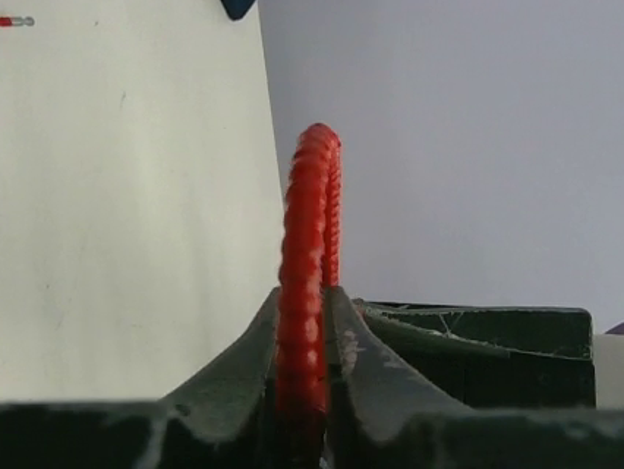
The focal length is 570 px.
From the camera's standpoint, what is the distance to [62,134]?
0.38 metres

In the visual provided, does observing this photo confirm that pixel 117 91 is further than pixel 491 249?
No

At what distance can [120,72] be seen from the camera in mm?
452

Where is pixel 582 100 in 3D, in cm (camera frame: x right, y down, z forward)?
(35.7, -17.7, 74.5)

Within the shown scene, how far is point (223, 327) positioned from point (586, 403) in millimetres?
408

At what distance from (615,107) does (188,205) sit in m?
0.57

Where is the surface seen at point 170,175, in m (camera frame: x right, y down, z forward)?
(-0.126, -0.053, 0.510)

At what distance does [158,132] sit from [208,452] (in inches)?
19.06

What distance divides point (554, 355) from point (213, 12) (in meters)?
0.55

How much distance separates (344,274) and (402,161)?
0.18 metres

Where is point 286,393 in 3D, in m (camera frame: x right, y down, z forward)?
(-0.004, 0.026, 0.093)

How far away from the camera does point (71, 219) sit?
0.38 meters

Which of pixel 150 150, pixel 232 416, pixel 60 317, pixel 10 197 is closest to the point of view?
pixel 232 416

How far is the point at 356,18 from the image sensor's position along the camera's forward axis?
82.3 cm

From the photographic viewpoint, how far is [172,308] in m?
0.49

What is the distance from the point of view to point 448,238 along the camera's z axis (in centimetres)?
80.2

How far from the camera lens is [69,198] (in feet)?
1.24

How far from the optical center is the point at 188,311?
0.51 m

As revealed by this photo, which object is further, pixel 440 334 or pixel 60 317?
pixel 60 317

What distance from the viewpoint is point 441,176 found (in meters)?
0.80

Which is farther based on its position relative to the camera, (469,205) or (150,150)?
(469,205)

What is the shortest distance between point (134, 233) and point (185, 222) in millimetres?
86

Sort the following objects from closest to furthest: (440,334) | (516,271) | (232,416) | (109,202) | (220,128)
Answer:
(232,416)
(440,334)
(109,202)
(220,128)
(516,271)
